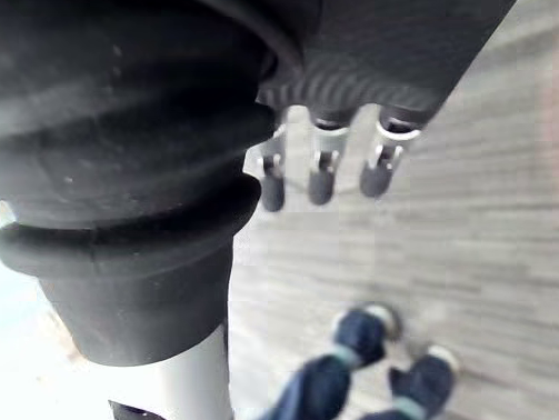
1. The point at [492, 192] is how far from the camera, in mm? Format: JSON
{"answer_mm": 623}
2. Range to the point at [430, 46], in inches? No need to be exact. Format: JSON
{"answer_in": 3}
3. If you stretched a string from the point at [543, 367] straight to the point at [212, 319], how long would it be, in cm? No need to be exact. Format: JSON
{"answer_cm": 93}
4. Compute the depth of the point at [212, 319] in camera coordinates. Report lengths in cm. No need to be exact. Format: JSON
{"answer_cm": 7}
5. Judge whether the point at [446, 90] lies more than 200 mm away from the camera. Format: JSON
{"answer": false}
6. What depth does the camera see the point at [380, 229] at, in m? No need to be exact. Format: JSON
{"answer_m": 0.85}
